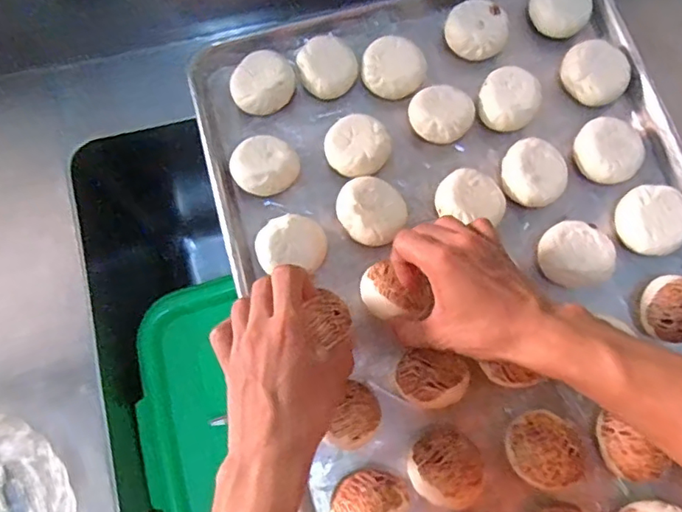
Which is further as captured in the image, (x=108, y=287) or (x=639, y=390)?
(x=108, y=287)

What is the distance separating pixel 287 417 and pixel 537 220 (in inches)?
11.54

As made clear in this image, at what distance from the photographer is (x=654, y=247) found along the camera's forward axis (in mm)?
464

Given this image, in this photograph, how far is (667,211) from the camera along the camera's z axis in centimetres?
46.5

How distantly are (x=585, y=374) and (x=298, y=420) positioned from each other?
17.8 centimetres

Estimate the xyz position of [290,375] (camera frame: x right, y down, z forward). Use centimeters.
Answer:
(-3.2, 7.6, 35.3)

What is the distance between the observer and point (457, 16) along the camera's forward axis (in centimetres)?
51.3

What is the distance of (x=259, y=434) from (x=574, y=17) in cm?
46.1

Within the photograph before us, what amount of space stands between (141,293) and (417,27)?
47.6 cm

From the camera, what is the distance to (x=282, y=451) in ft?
1.10

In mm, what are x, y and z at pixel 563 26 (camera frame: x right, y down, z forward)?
(207, -213, 520)

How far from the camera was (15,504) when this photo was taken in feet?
1.44

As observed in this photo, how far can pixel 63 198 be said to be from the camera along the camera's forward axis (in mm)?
511

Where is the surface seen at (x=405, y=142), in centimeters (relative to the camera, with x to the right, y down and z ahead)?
(5.9, -10.4, 51.2)

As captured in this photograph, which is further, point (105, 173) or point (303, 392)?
point (105, 173)

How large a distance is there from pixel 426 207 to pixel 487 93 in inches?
4.50

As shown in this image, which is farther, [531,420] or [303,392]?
[531,420]

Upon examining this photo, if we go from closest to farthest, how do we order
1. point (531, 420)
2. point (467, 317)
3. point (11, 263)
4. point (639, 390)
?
point (639, 390), point (467, 317), point (531, 420), point (11, 263)

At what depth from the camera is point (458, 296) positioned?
376 millimetres

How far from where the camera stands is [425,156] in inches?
20.13

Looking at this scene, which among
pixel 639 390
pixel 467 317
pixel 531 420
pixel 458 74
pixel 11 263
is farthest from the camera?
pixel 458 74

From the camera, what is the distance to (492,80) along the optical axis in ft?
1.63

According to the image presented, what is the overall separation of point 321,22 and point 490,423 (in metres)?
0.39
